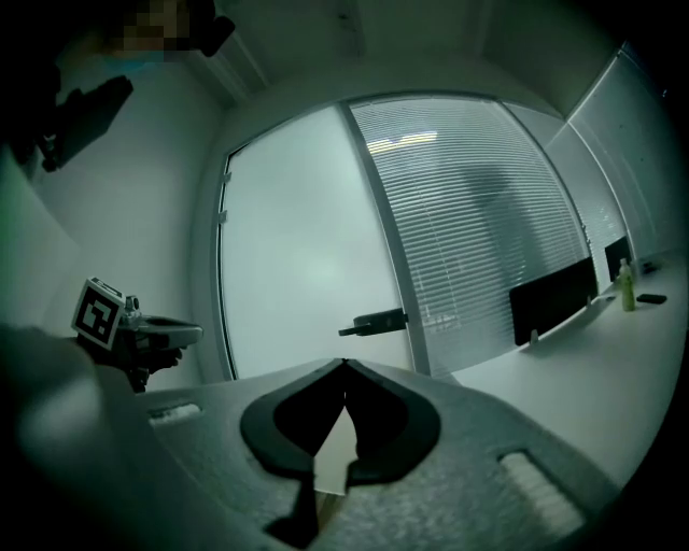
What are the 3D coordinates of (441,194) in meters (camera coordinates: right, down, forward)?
(0.407, -0.350, 0.595)

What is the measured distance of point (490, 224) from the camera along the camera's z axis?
54.1 cm

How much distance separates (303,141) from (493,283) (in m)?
1.19

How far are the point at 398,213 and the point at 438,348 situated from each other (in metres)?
0.55

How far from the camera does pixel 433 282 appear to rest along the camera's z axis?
565 millimetres

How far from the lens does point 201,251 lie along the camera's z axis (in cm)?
79.7

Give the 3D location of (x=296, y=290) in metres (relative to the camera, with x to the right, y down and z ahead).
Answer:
(-0.214, 0.062, 0.667)

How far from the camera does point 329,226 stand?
0.67 meters

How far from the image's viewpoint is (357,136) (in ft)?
2.28

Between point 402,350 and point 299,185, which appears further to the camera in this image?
point 299,185

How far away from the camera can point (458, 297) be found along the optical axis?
54.1cm

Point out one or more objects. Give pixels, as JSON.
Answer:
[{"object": "handle", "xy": [377, 321]}]

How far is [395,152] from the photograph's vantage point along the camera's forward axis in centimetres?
65.3

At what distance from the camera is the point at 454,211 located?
577mm

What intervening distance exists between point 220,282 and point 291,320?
0.48 metres

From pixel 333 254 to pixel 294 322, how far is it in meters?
0.33

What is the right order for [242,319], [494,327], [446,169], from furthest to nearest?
[242,319], [446,169], [494,327]

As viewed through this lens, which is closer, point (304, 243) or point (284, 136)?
point (304, 243)
